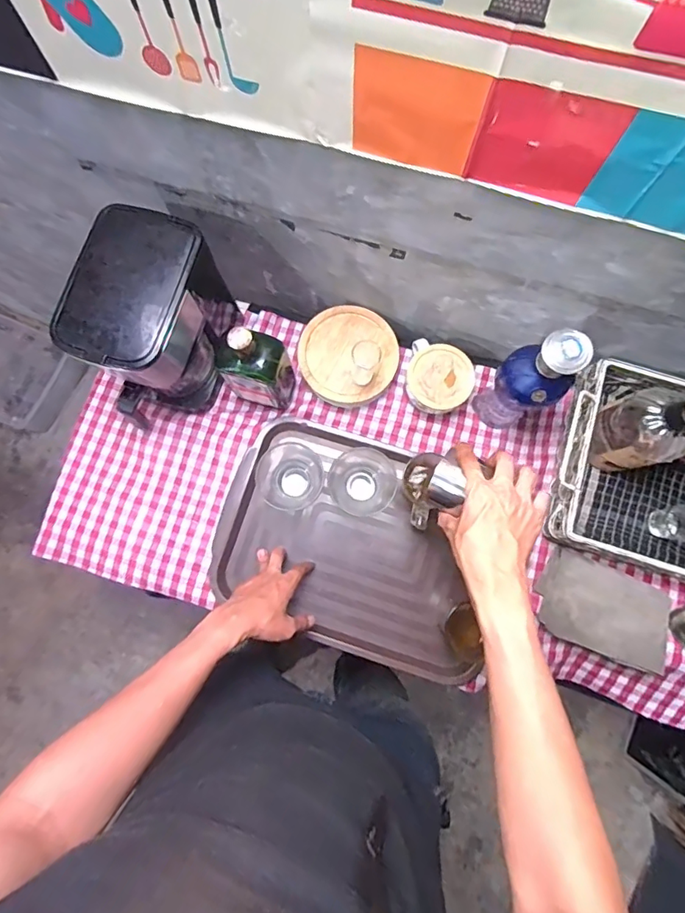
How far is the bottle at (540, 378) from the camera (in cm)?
64.5
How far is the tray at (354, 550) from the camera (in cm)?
73.3
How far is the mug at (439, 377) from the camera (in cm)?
74.4
